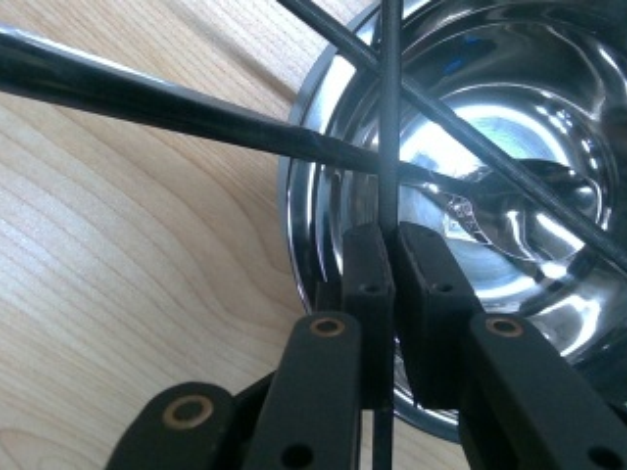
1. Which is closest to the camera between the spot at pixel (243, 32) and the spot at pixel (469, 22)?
the spot at pixel (469, 22)
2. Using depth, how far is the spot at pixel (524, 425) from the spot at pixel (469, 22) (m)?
0.089 m
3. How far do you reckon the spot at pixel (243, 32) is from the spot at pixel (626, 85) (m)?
0.122 m
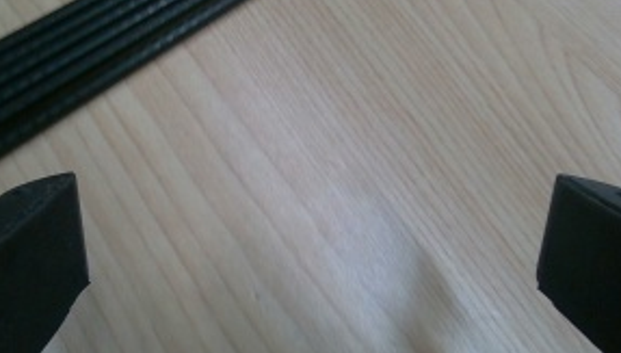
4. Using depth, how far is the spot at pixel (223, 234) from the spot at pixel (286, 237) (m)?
0.018 m
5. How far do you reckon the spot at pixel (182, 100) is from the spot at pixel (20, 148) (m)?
0.051 m
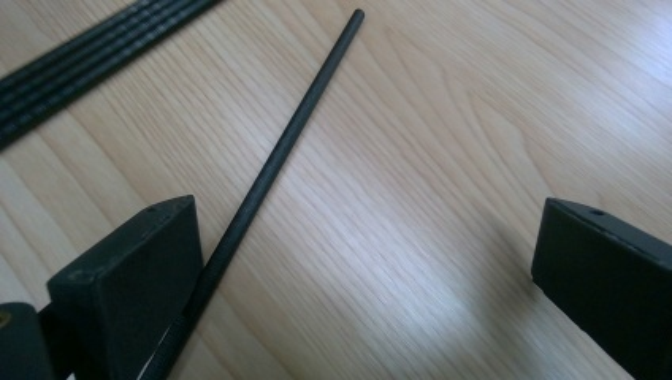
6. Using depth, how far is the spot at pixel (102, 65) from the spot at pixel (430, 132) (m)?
0.112 m
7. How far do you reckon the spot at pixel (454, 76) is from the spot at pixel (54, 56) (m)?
0.138 m
